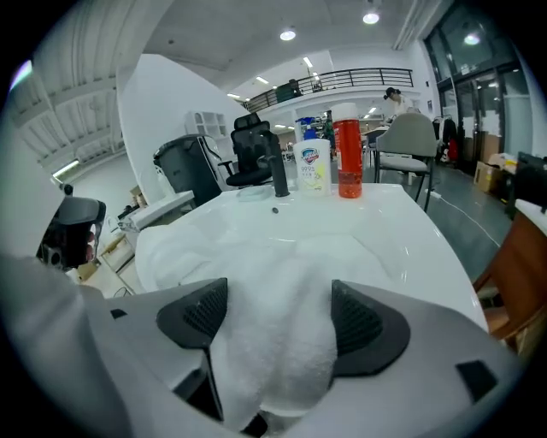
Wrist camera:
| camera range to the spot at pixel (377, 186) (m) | 0.30 |
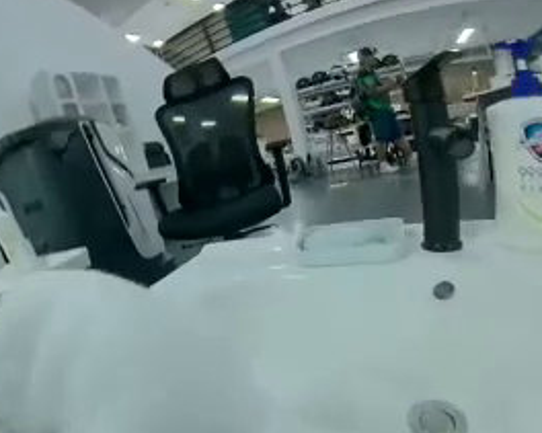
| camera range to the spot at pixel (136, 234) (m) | 1.45 |
